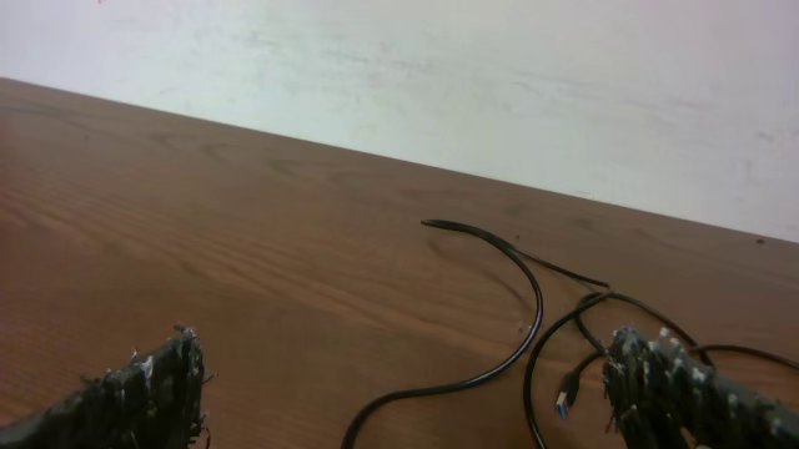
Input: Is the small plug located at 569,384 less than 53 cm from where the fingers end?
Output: yep
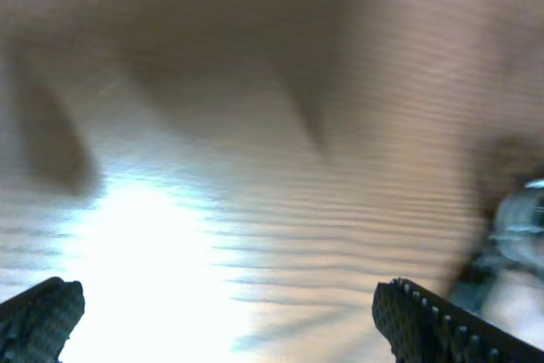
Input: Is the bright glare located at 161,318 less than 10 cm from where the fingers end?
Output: yep
